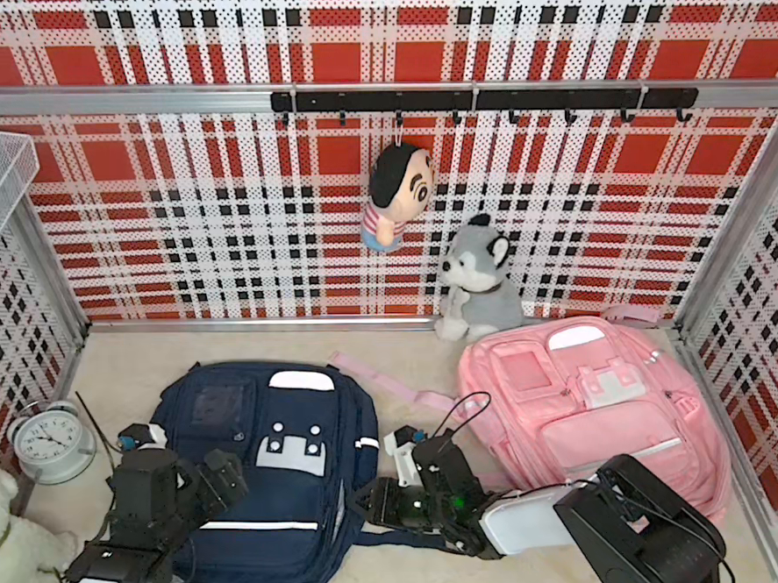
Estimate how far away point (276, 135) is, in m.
0.986
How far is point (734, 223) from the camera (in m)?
1.083
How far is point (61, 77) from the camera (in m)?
0.905
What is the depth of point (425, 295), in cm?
127.8
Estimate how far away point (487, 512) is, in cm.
74.4
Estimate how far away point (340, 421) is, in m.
1.047
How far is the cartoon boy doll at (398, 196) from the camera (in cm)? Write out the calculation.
Opposite edges: (392, 249), (405, 144)
Actual span ≈ 15.5 cm
Apparent span = √((405 - 392)² + (249 - 144)²) = 106 px
Focal length ≈ 640 px
Depth = focal length × actual span / apparent span = 640 × 15.5 / 106 = 93.6 cm
